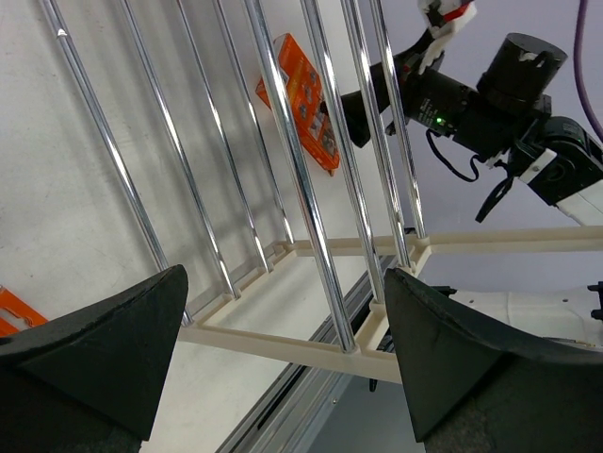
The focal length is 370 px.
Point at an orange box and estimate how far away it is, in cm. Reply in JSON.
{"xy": [300, 75], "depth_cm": 49.4}
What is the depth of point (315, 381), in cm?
53.3
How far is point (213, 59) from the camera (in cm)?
40.2
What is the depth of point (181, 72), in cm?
36.7
